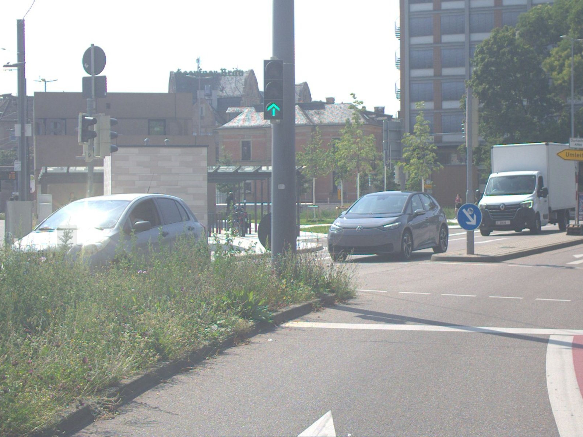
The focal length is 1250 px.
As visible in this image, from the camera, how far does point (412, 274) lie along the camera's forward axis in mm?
22548

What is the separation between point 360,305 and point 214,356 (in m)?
5.37

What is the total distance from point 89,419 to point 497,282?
44.9 ft

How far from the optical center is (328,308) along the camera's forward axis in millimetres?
15651

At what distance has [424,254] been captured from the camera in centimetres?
2800

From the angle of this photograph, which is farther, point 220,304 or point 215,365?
point 220,304

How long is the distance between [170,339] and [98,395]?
6.67ft

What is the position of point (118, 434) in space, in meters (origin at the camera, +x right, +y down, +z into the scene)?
(-1.08, 1.34, 7.80)

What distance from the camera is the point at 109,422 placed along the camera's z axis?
26.3 feet

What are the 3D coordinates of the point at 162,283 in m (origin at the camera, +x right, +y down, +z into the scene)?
(-1.36, 0.68, 13.19)

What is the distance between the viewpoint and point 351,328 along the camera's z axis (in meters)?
13.7

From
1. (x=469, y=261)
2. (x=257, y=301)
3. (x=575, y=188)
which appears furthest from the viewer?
(x=575, y=188)

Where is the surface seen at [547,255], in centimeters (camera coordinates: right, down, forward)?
(584, 83, 2842)

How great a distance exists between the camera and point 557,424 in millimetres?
8367

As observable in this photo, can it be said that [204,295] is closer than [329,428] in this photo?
No

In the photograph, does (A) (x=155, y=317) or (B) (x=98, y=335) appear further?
(A) (x=155, y=317)

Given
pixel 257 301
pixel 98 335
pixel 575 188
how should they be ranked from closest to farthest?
pixel 98 335, pixel 257 301, pixel 575 188

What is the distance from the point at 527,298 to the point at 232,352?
7419 millimetres

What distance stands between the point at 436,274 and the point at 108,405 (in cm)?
1509

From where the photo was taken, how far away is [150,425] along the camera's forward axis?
8005mm

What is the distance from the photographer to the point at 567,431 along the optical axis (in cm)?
806

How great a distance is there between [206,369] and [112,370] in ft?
6.35

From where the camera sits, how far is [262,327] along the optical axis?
41.5 ft
